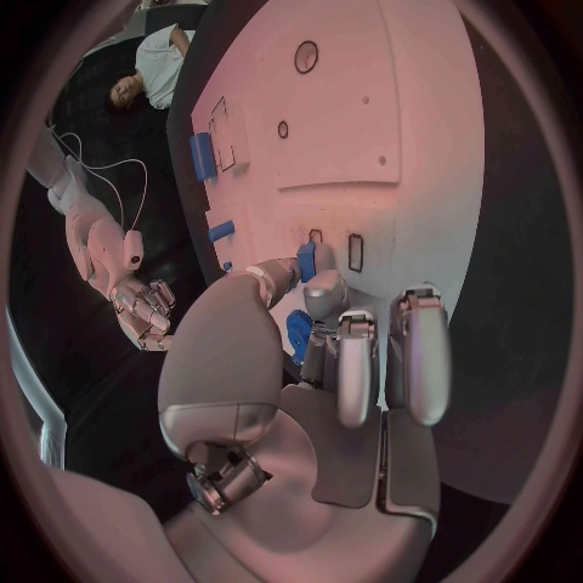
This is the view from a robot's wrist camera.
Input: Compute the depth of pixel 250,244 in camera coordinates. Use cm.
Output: roughly 23.0cm
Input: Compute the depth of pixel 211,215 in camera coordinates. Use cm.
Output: roughly 28.0cm
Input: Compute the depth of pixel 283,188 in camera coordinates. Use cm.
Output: roughly 15.0cm
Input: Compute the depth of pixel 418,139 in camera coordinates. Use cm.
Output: roughly 6.2cm
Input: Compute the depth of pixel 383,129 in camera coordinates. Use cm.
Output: roughly 7.0cm
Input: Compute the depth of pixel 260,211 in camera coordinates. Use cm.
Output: roughly 19.1cm
